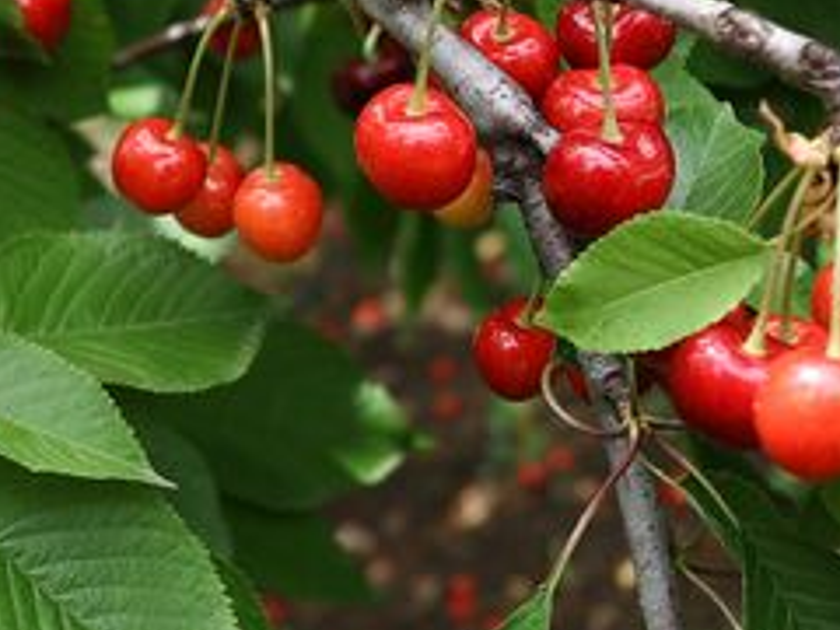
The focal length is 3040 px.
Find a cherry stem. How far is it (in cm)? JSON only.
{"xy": [603, 71], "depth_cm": 49.7}
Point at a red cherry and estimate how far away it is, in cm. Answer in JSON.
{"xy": [607, 176], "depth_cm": 48.9}
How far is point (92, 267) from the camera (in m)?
0.57
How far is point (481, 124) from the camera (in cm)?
51.8
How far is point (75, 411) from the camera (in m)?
0.49
